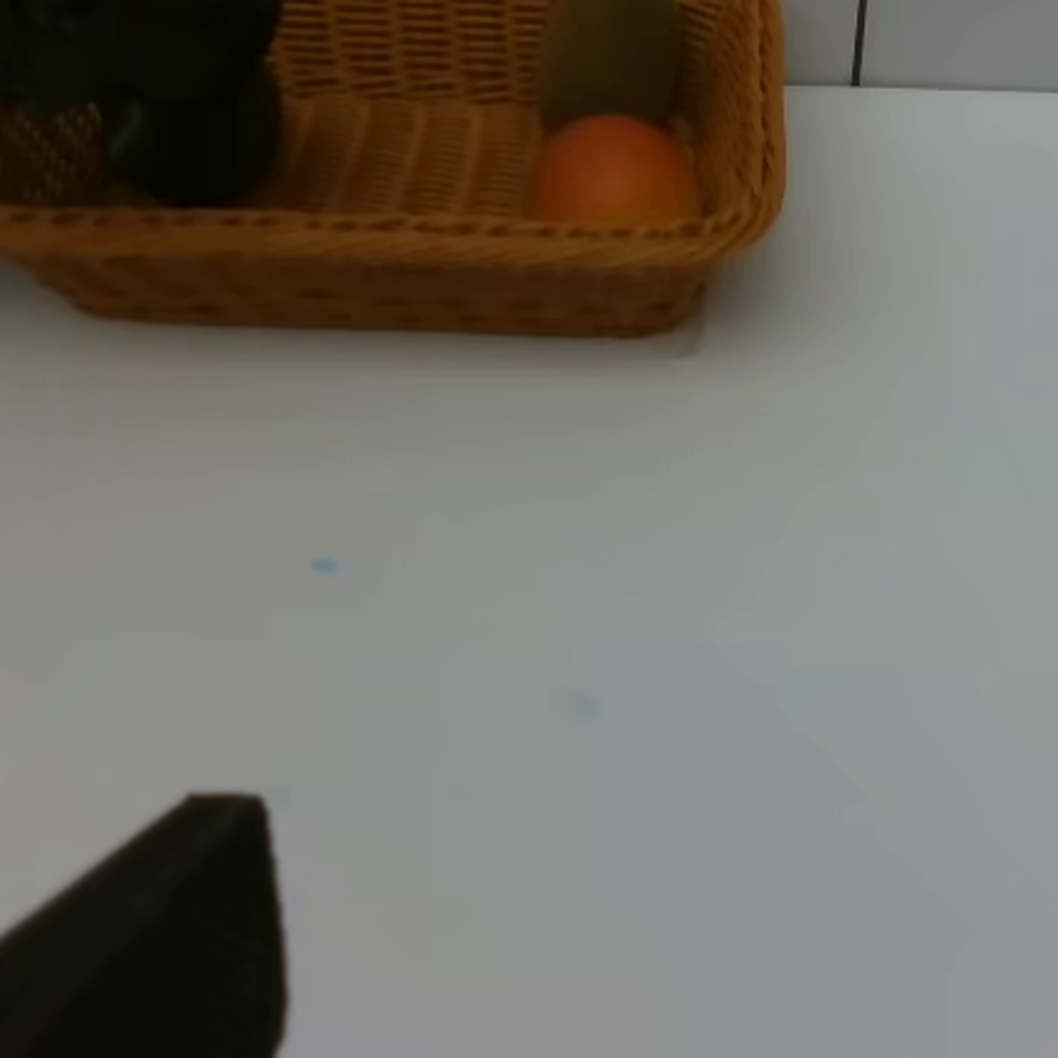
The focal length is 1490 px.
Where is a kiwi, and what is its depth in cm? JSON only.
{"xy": [613, 33], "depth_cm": 60.0}
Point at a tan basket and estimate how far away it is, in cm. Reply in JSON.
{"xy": [385, 226], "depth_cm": 51.8}
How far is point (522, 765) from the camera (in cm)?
43.5
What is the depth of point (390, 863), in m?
0.41
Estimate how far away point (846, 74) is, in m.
0.71
